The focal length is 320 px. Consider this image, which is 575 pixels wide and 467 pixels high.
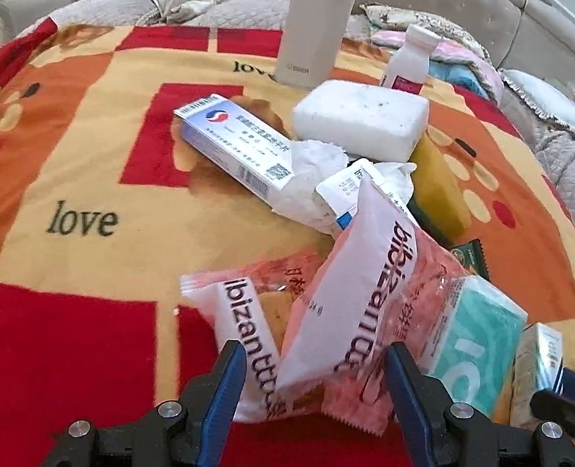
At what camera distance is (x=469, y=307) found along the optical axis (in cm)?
12.5

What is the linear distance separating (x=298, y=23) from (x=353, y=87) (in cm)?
12.0

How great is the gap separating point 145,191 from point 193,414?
0.550ft

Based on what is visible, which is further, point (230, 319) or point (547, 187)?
point (547, 187)

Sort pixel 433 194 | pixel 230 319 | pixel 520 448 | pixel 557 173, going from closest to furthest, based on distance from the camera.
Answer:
pixel 520 448
pixel 230 319
pixel 433 194
pixel 557 173

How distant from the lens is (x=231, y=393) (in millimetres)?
92

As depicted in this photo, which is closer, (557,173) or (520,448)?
(520,448)

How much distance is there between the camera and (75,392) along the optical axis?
119 mm

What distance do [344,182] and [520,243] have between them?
21.9 cm

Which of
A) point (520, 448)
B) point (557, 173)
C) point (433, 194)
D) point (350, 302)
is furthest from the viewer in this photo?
point (557, 173)

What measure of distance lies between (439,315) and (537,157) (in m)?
1.261

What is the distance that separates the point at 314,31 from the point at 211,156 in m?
0.174

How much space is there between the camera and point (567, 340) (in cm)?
18.6

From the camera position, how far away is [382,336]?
0.113 m

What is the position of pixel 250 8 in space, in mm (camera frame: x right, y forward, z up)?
(-143, 900, 780)

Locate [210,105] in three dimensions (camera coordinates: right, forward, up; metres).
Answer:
(-0.064, 0.243, 0.105)

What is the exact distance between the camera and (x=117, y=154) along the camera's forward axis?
220 millimetres

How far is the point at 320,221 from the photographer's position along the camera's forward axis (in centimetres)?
17.9

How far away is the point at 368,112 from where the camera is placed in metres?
0.197

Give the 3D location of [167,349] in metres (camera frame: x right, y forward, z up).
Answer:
(-0.060, 0.144, -0.056)

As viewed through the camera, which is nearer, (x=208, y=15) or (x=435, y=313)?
(x=435, y=313)

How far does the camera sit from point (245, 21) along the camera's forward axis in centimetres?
84.7

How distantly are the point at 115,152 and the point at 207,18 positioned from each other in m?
0.920
